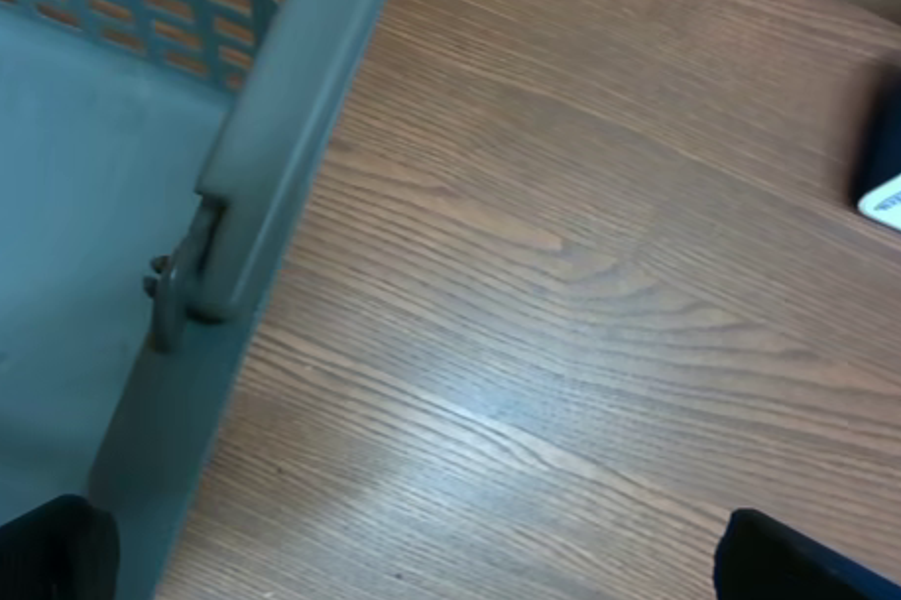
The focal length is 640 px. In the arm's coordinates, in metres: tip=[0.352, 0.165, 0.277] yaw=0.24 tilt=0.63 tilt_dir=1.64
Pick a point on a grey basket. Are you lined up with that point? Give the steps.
Grey basket: at (24, 93)
Going straight down, the gripper lands at: (345, 445)
Offset right in the picture ≈ -0.196 m
Offset up in the picture ≈ 0.202 m
Picture right, in the arm's axes = (cos(yaw), sin(yaw)) = (cos(0.24), sin(0.24)) = (0.971, 0.238)
Picture up, in the arm's axes = (-sin(yaw), cos(yaw)) = (-0.238, 0.971)
Move = offset right × picture right + offset up × picture up = -0.196 × (0.971, 0.238) + 0.202 × (-0.238, 0.971) = (-0.238, 0.149) m
New position = tip + move = (0.352, 0.165) + (-0.238, 0.149) = (0.114, 0.314) m
Distance to move = √((-0.238)² + 0.149²) = 0.281 m
Lined up (within 0.02 m)? 0.281 ≥ 0.02, so no
